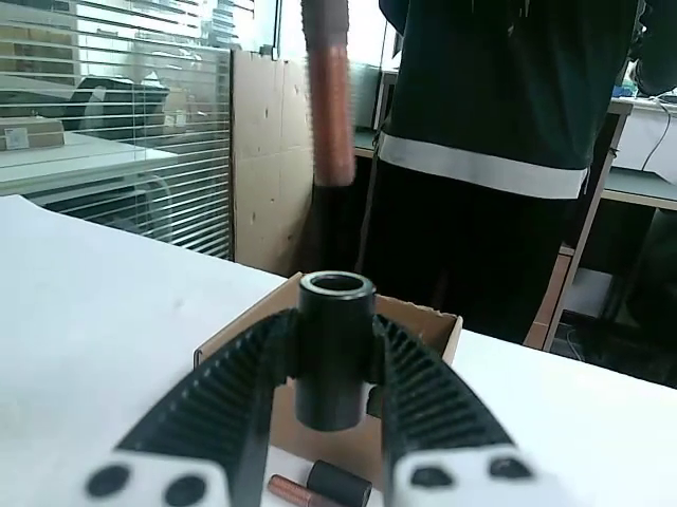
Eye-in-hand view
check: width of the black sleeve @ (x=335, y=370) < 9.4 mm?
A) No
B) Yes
A
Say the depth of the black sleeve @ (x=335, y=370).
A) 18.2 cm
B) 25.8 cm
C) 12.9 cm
C
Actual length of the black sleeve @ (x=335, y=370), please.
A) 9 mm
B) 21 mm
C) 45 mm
C
